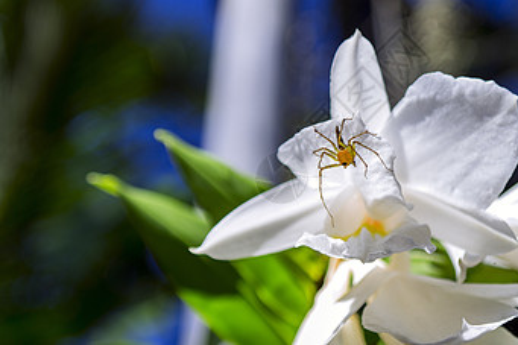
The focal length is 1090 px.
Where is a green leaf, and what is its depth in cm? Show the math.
Pixel: (210, 177)
Edge pixels: (155, 136), (242, 202)
Apparent size = √((242 - 155)² + (202 - 136)²) = 109 px
Actual size ≈ 2.9 cm
Distance from the camera = focal length · actual size / apparent size = 1090 · 2.9 / 109 = 29.0 cm
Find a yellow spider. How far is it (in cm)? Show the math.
Pixel: (342, 155)
Edge pixels: (321, 201), (351, 119)
Apparent size = √((351 - 321)² + (201 - 119)²) = 87 px
Actual size ≈ 1.9 cm
Distance from the camera = focal length · actual size / apparent size = 1090 · 1.9 / 87 = 23.8 cm
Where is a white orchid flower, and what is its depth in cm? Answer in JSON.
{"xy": [371, 166], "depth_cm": 23.8}
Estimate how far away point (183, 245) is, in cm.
29.3
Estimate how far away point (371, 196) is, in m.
0.237
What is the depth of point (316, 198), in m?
0.246
